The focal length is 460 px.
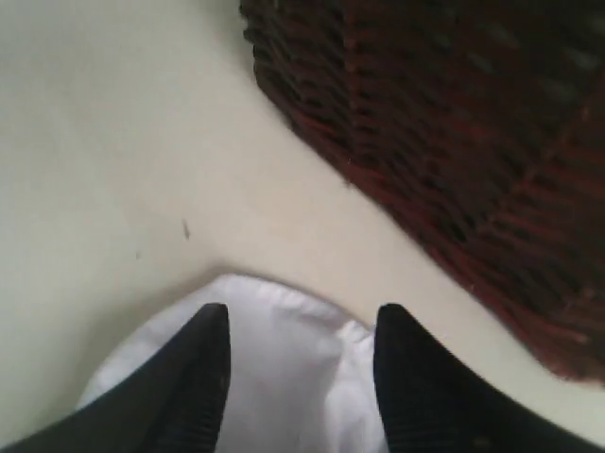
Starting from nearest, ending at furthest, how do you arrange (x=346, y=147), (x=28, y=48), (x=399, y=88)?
(x=399, y=88), (x=346, y=147), (x=28, y=48)

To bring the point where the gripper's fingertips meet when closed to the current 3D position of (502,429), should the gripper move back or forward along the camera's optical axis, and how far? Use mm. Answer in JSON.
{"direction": "back", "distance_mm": 54}

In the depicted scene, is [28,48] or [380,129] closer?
[380,129]

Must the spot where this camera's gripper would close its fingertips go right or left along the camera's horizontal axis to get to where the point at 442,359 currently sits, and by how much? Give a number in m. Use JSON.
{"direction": "right", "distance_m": 0.025}

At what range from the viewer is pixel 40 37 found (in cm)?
37.3

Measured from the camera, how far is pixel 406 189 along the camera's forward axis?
256 millimetres

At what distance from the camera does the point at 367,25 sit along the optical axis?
0.192 meters

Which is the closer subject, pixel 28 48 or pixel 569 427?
pixel 569 427

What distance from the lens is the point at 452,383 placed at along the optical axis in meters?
0.080

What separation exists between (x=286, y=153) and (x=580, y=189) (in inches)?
7.46

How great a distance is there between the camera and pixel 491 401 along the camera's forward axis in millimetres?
75

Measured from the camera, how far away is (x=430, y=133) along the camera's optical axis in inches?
8.01

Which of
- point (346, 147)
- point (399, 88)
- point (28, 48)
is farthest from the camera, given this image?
point (28, 48)

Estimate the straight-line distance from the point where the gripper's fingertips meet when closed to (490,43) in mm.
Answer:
109

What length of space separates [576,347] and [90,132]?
1.060 ft

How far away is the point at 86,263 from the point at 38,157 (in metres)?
0.092

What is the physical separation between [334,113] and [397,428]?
0.196m

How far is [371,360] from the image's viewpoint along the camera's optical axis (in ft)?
0.808

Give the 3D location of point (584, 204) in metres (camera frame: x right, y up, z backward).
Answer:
(0.097, 0.001, -0.161)

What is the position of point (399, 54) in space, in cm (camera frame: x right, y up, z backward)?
(3.9, 6.2, -18.8)

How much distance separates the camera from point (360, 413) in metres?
0.237

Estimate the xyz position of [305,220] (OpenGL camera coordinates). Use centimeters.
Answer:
(0.3, -0.8, -29.4)

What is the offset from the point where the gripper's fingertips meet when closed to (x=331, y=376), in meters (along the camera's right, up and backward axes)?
(0.014, -0.054, -0.124)

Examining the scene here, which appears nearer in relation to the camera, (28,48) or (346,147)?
(346,147)

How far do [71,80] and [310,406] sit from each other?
0.288 metres

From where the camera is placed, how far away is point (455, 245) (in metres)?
0.248

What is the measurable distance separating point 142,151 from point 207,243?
0.278 feet
